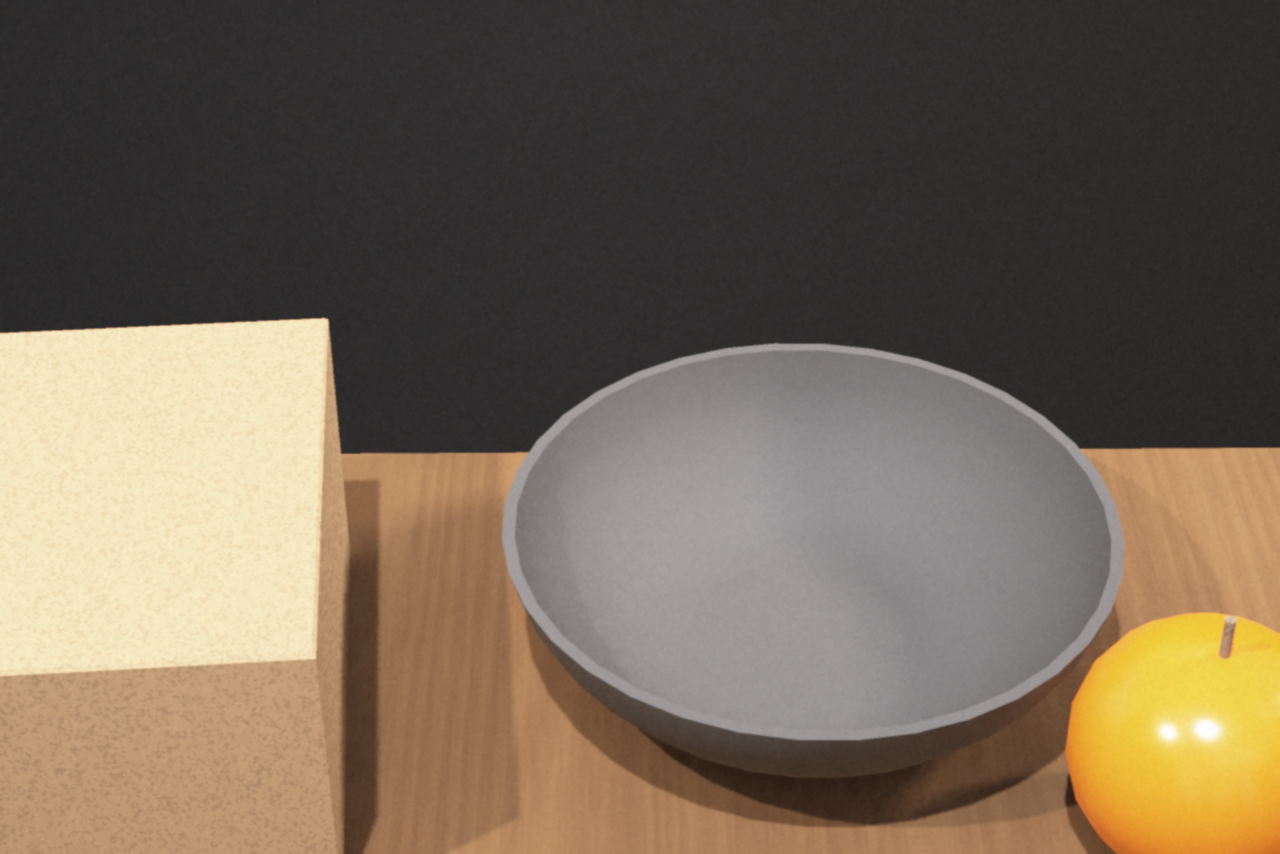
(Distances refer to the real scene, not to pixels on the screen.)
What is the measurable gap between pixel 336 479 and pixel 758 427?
0.377ft

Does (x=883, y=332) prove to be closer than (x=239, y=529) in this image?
No

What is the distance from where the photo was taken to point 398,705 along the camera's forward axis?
0.595m

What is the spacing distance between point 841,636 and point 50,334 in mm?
205

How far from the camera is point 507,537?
58.0 centimetres

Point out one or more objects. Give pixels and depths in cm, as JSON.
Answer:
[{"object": "bowl", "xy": [812, 556], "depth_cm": 63.3}]

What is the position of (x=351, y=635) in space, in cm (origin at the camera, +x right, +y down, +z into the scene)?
(-7.2, 5.2, 61.5)

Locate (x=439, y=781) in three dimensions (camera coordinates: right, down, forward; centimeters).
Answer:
(-4.7, 8.3, 57.5)

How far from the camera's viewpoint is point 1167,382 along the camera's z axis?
0.992m

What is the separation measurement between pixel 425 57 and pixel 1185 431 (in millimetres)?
347

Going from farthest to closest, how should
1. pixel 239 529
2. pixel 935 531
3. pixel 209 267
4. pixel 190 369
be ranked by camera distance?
pixel 209 267
pixel 935 531
pixel 190 369
pixel 239 529

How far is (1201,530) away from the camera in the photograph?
647mm

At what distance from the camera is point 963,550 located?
2.050 ft

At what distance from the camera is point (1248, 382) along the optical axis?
3.256 feet

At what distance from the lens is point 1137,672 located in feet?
1.735

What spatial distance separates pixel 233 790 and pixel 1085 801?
183 mm

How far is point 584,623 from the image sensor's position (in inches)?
23.48

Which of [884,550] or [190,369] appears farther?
[884,550]
